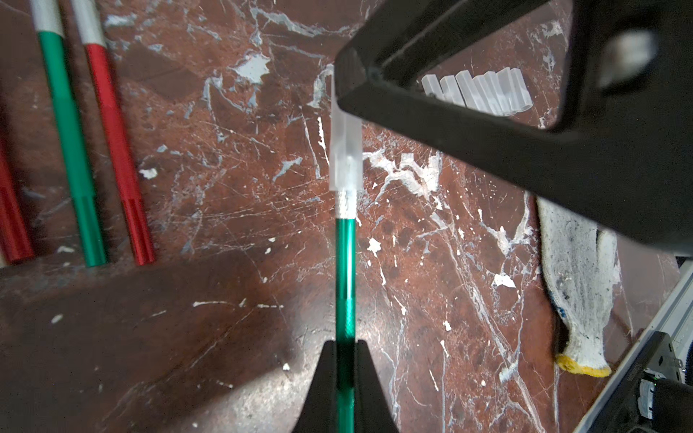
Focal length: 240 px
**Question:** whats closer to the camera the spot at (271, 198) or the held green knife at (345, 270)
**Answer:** That's the held green knife at (345, 270).

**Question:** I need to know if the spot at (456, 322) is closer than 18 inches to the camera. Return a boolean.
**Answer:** true

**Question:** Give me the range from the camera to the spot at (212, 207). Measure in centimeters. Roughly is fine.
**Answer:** Approximately 12 centimeters.

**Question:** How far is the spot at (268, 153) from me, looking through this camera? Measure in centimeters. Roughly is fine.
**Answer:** 14 centimeters.

